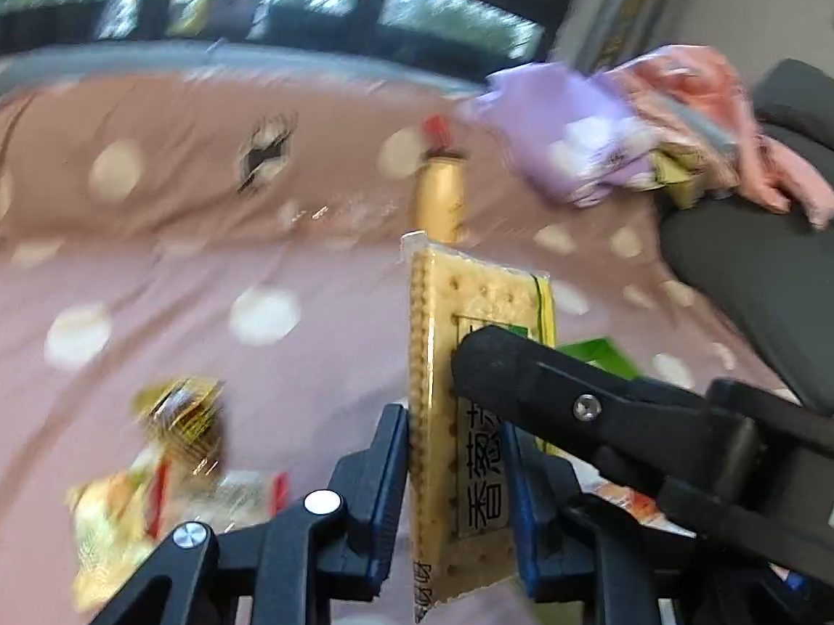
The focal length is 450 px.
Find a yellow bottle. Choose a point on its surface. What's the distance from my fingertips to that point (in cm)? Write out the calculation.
Where the fingertips would meet: pixel (463, 424), depth ≈ 13.1 cm
Yellow bottle: pixel (439, 197), depth ≈ 60.5 cm
Forward = object depth - fingertip depth = 60.5 - 13.1 = 47.4 cm
Right of the fingertips ≈ -3.4 cm
Down from the fingertips ≈ -18.8 cm
Straight-line distance = √(forward² + right² + down²) = √(47.4² + (-3.4)² + (-18.8)²) = 51.1 cm
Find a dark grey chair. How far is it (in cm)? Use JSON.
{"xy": [790, 240], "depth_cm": 72.7}
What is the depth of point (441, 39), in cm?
119.8
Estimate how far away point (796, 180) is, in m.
0.698
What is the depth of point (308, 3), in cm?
95.3
